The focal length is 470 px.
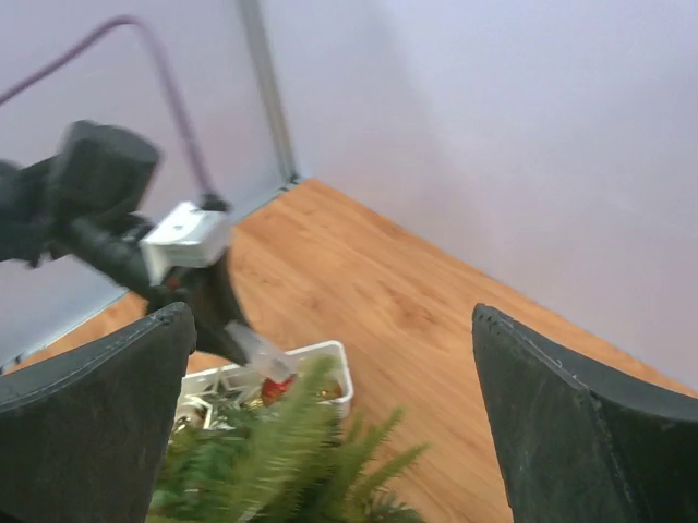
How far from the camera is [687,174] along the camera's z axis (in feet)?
1.578

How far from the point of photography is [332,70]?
80.0cm

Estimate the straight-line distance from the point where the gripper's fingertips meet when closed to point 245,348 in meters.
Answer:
0.319

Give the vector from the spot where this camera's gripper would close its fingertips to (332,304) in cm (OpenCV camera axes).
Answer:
(-2.3, 5.6, 65.2)

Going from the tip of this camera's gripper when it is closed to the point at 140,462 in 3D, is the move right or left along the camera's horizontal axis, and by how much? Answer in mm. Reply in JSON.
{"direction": "left", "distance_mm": 45}

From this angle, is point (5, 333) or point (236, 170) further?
point (236, 170)

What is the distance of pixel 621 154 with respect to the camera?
20.46 inches

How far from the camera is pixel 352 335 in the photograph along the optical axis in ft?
2.470

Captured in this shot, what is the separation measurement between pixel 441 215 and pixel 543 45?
342mm

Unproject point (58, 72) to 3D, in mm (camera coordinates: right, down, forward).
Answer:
(-439, -286, 698)

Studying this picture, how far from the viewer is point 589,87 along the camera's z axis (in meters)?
0.503

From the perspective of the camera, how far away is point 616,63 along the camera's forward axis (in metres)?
0.469

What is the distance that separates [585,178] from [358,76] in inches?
15.33

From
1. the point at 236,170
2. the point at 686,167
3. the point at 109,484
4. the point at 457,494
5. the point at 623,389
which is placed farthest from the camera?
the point at 236,170

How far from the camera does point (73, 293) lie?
87.3 centimetres

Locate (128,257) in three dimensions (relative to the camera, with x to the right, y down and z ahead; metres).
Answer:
(-0.187, -0.003, 0.395)

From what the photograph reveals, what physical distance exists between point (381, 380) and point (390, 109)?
1.396 feet

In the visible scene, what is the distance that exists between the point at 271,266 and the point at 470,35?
0.517 m

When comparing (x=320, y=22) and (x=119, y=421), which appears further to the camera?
(x=320, y=22)

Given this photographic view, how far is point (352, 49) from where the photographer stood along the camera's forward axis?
737 millimetres

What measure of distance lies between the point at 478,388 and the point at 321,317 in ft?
0.900

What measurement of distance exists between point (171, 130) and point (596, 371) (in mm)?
903

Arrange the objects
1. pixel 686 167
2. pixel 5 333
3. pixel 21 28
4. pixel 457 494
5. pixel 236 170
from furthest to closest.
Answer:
pixel 236 170
pixel 5 333
pixel 21 28
pixel 457 494
pixel 686 167

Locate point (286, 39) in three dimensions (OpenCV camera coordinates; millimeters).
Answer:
(-114, -403, 843)

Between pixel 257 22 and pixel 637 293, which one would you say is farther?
pixel 257 22

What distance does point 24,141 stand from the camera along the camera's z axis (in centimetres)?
71.0

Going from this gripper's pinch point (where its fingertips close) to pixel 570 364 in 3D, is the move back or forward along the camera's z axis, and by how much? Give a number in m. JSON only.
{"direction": "back", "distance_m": 0.057}
